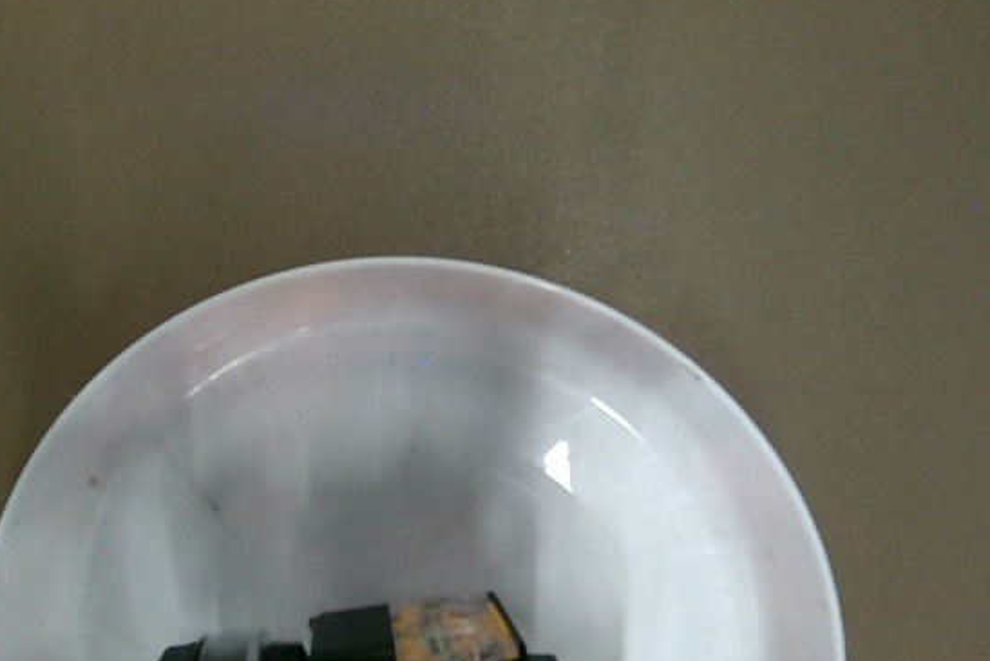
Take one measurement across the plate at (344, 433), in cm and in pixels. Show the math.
Physical size ≈ 16.6 cm
Opposite edges: (6, 509), (816, 532)
Apparent size = √((816 - 6)² + (532 - 509)²) = 810 px
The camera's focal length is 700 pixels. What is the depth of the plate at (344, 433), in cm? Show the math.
Depth = focal length · physical size / apparent size = 700 · 16.6 / 810 = 14.3 cm
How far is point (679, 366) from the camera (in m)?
0.138
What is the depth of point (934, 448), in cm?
15.7
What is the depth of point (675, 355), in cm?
13.7
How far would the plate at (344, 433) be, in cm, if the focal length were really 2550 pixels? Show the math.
Depth = focal length · physical size / apparent size = 2550 · 16.6 / 810 = 52.3 cm
